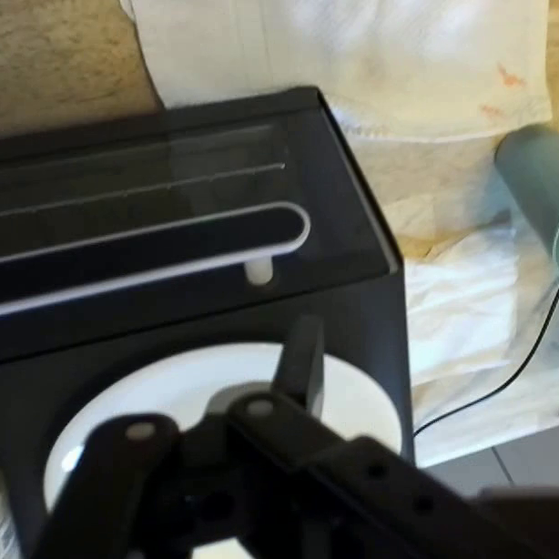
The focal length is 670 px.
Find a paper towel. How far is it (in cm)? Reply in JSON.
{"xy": [393, 16], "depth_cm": 43.8}
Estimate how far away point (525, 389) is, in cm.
73.2
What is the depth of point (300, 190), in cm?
35.1
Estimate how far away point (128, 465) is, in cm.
9.9
